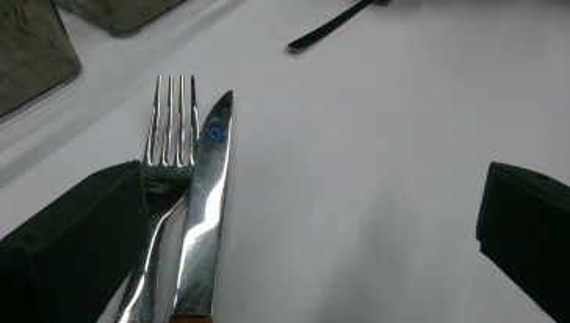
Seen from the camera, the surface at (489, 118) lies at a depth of 191 mm.
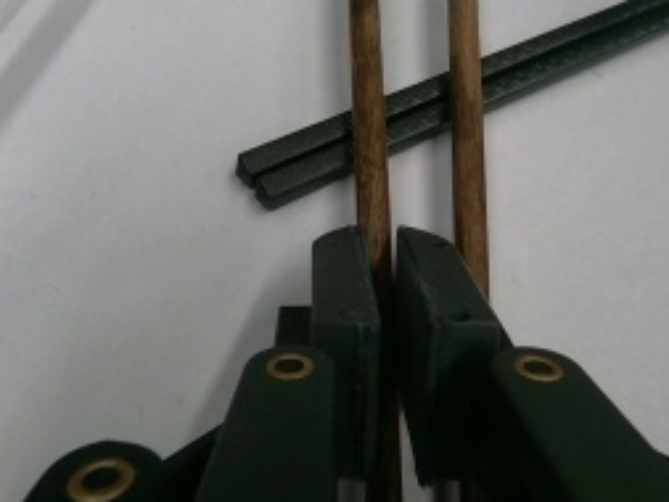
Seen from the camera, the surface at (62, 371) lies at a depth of 106 mm.
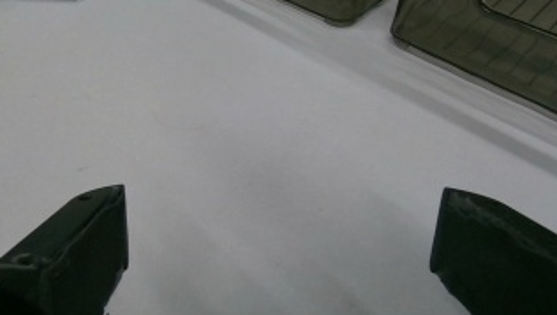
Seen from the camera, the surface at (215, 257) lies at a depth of 132 mm.
